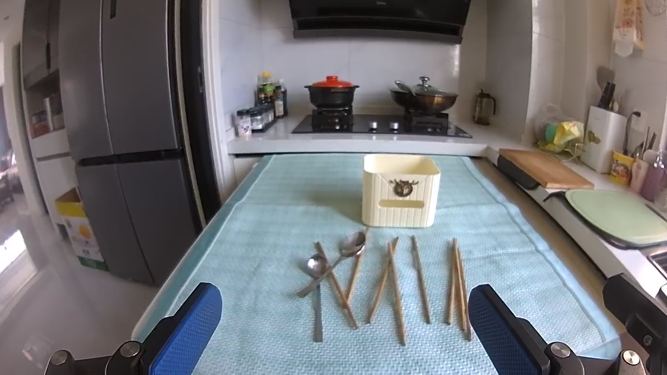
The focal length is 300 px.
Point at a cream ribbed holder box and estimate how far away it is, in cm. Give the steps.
Location: (399, 186)
Edge pixels: (363, 190), (438, 191)
Size in the image = sqrt((438 - 363)**2 + (191 - 190)**2) = 75 px
Real size ~ 15.9 cm
Distance = focal length * real size / size in the image = 300 * 15.9 / 75 = 63.6 cm
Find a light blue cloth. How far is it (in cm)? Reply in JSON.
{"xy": [262, 365], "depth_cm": 32.9}
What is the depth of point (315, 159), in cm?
104.0
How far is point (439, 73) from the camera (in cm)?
147.8
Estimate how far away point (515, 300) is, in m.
0.421
